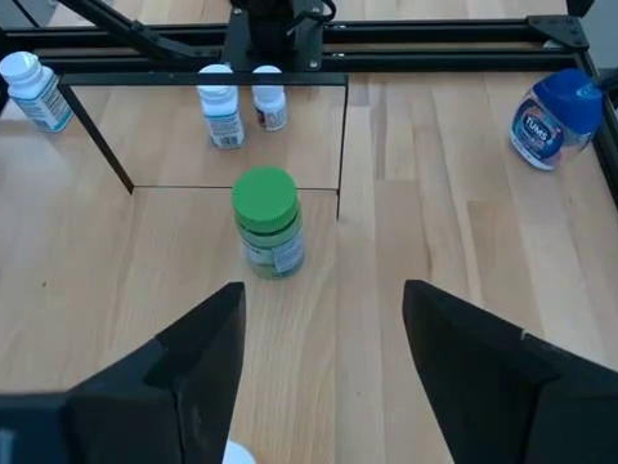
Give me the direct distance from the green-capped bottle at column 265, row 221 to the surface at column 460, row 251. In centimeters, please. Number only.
22.5

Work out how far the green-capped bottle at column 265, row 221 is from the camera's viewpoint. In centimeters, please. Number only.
27.4

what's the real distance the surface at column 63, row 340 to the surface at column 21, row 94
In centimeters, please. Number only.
28.0

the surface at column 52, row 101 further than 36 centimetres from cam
yep

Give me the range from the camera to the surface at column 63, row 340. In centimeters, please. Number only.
37.9

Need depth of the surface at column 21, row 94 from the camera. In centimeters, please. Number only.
45.1

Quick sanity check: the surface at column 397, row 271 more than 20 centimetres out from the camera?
yep

